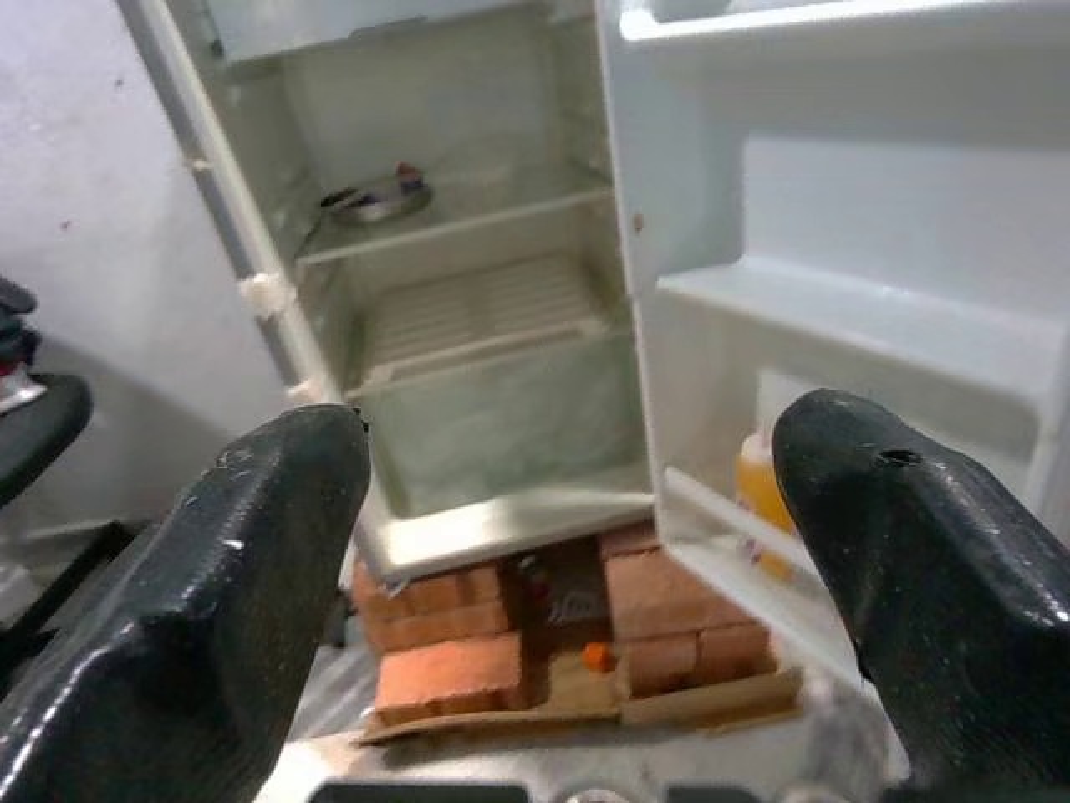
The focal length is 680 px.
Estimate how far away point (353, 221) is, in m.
0.837
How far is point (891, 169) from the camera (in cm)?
43.3
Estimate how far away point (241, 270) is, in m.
0.650
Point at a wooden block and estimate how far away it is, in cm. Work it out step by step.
Pixel: (470, 676)
Endpoints: (379, 688), (522, 669)
Apparent size = √((522 - 379)² + (688 - 669)²) = 144 px
Real size ≈ 20.8 cm
Distance = focal length · real size / apparent size = 680 · 20.8 / 144 = 98.2 cm
